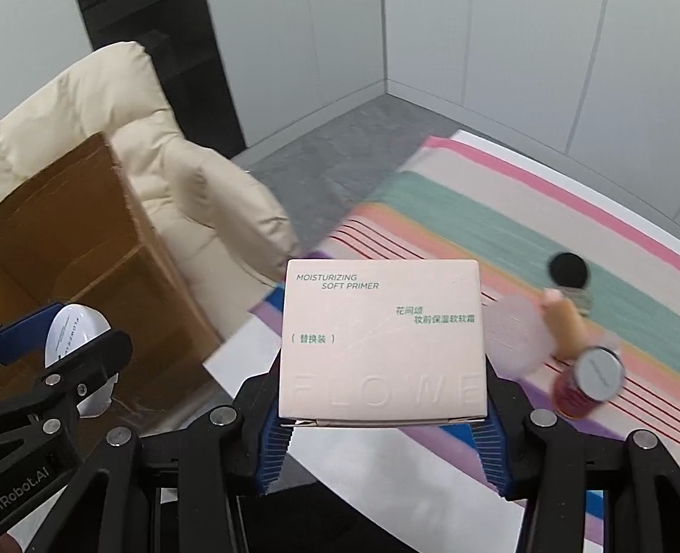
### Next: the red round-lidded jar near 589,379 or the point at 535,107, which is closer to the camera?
the red round-lidded jar near 589,379

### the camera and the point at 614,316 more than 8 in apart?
yep

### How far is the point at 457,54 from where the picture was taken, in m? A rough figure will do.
about 1.14 m

